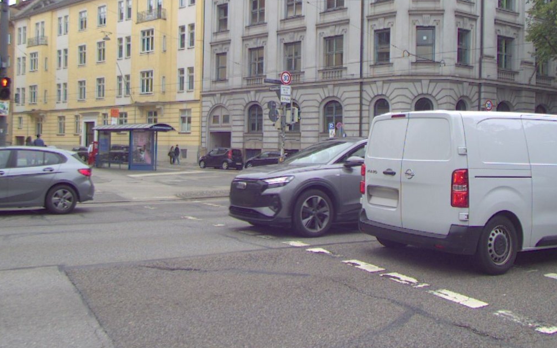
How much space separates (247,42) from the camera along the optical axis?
146 ft

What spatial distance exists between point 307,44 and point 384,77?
7.14 m

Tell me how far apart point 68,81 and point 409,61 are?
4189cm

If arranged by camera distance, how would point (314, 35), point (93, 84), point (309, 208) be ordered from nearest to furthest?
point (309, 208)
point (314, 35)
point (93, 84)

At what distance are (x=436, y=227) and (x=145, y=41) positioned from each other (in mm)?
51698

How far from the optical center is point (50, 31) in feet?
208

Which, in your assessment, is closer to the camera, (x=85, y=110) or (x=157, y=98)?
(x=157, y=98)

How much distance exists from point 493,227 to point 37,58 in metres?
66.7

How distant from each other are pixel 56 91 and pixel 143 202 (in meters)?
55.3

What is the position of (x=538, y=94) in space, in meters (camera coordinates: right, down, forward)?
(19.52, -5.74, 40.78)

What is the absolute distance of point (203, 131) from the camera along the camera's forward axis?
48.1m

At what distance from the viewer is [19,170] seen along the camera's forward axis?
441 inches

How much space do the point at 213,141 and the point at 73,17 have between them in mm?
25604

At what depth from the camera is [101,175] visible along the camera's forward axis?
39.7 ft

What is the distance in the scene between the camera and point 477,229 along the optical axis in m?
6.19

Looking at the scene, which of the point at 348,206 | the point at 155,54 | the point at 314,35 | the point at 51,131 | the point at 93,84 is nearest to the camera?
the point at 348,206

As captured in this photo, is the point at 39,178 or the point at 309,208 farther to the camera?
the point at 39,178

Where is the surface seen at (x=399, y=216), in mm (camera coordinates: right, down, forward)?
(1303, 436, 5893)

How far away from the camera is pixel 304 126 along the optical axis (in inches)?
1604

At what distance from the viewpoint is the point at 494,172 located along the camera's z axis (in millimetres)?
6222

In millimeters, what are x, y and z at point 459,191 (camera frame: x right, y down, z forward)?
(1968, 180, 5936)

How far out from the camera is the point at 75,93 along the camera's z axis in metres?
60.5

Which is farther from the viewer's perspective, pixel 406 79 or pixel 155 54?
pixel 155 54
